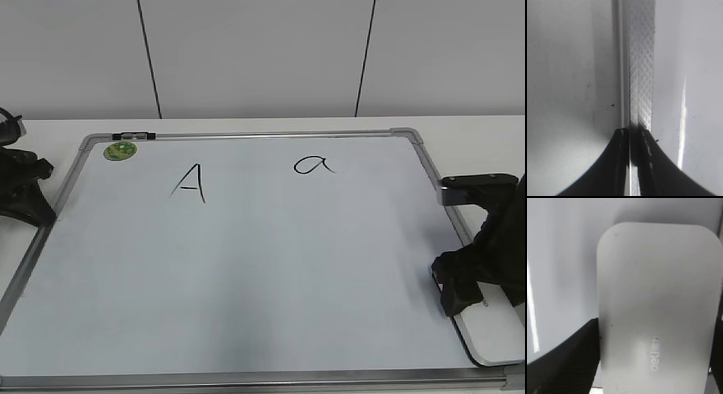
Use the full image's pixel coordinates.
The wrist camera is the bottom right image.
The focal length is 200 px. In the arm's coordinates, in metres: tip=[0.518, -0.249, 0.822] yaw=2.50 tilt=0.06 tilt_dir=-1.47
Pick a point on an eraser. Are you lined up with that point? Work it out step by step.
Eraser: pixel (658, 288)
Going straight down, the gripper lands at: (652, 330)
Offset right in the image ≈ 0.003 m
Offset up in the image ≈ 0.033 m
Image right, in the arm's axes = (cos(yaw), sin(yaw)) = (cos(2.50), sin(2.50)) = (-0.801, 0.598)
Image up, in the arm's axes = (-sin(yaw), cos(yaw)) = (-0.598, -0.801)
Move = offset right × image right + offset up × image up = 0.003 × (-0.801, 0.598) + 0.033 × (-0.598, -0.801) = (-0.022, -0.025) m
New position = tip + move = (0.518, -0.249) + (-0.022, -0.025) = (0.496, -0.274) m
Length of the move = √((-0.022)² + (-0.025)²) = 0.033 m
Lined up (within 0.02 m)? 0.033 ≥ 0.02, so no
